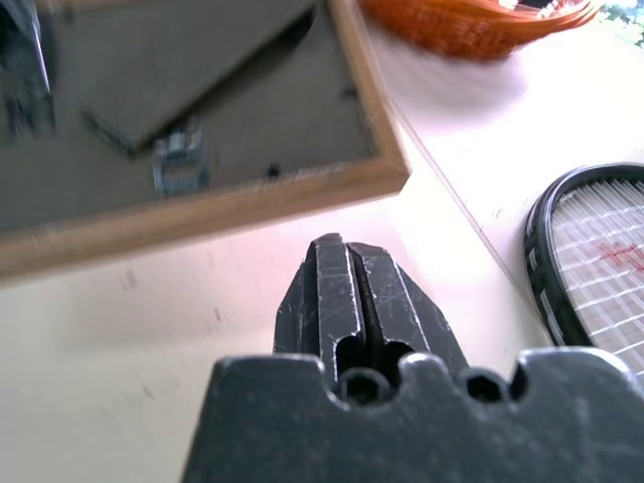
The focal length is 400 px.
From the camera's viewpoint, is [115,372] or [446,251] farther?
[446,251]

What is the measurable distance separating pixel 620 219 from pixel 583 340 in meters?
0.14

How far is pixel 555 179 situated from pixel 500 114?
90mm

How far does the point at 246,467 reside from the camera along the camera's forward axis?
4.3 cm

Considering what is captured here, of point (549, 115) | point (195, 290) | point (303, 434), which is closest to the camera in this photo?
point (303, 434)

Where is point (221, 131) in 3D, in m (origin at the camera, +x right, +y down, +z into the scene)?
(-0.042, -0.048, 0.175)

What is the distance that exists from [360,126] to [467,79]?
247 mm

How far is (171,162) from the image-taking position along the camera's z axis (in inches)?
6.55

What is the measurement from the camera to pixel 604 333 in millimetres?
221

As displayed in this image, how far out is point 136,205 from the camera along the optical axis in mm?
156

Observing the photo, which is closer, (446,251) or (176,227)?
(176,227)

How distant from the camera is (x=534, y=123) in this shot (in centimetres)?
34.7

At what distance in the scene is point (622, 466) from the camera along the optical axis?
0.04 m

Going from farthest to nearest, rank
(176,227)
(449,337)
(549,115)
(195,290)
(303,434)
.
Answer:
(549,115) > (195,290) > (176,227) > (449,337) > (303,434)

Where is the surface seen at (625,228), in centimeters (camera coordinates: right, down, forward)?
(22.3, -0.9, 28.4)

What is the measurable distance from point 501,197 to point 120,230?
25.2cm

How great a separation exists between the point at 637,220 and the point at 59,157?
0.37 metres

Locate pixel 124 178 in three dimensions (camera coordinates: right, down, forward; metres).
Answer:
(-0.079, -0.026, 0.163)

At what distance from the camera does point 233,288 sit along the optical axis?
0.714ft

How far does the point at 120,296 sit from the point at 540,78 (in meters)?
0.42

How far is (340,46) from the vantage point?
196mm

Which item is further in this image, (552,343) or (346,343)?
(552,343)

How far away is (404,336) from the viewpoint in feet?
0.21
